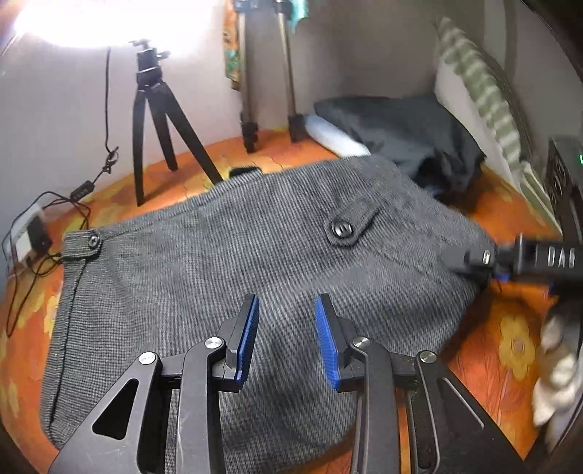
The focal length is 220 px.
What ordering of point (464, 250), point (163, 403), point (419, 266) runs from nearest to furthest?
point (163, 403) → point (464, 250) → point (419, 266)

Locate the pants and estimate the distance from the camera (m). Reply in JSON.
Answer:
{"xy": [237, 276], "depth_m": 0.164}

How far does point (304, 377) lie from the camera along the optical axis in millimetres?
105

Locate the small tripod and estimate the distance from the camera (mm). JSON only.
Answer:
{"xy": [163, 131], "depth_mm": 240}

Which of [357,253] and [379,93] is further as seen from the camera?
[379,93]

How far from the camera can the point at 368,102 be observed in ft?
1.139

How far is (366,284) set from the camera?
0.450 feet

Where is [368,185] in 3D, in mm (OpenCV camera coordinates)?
(79, -56, 205)

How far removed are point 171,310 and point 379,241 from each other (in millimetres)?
164

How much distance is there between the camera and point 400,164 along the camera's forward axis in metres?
0.211

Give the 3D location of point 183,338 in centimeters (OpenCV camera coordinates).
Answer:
(-6.9, 6.3, 12.5)

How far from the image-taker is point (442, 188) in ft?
0.691

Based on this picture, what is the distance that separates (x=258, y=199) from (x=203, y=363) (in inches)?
6.31

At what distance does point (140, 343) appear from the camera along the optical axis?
0.116 meters

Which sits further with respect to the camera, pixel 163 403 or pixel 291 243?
pixel 291 243

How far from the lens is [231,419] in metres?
0.087

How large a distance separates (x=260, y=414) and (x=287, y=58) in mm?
397

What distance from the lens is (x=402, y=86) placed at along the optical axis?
0.436 metres

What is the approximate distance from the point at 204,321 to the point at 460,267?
0.175 metres

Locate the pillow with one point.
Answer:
(477, 98)
